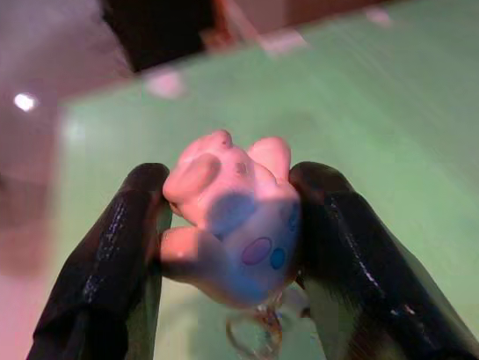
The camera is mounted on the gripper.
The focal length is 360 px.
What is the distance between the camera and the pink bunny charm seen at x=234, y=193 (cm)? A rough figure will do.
It's roughly 7 centimeters from the lens.
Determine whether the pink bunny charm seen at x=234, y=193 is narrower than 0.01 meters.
nope
